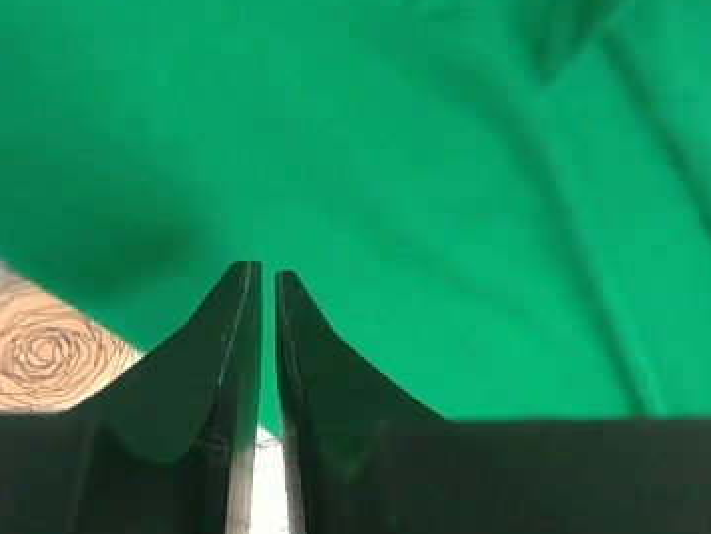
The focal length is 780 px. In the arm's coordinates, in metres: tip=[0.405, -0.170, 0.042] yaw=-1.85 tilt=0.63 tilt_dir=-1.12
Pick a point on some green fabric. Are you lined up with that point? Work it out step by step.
Green fabric: pixel (490, 16)
Where the gripper would land, going straight down: (207, 224)
Gap right in the picture ≈ 0.068 m
Gap up in the picture ≈ 0.038 m
Picture right, in the arm's axes = (cos(yaw), sin(yaw)) = (cos(-1.85), sin(-1.85)) = (-0.276, -0.961)
Picture up, in the arm's axes = (-sin(yaw), cos(yaw)) = (0.961, -0.276)
Move = gap right × picture right + gap up × picture up = 0.068 × (-0.276, -0.961) + 0.038 × (0.961, -0.276) = (0.018, -0.076) m
New position = tip + move = (0.405, -0.170) + (0.018, -0.076) = (0.423, -0.246) m
Length of the move = √(0.018² + (-0.076)²) = 0.078 m
Lined up (within 0.02 m)? 0.078 ≥ 0.02, so no
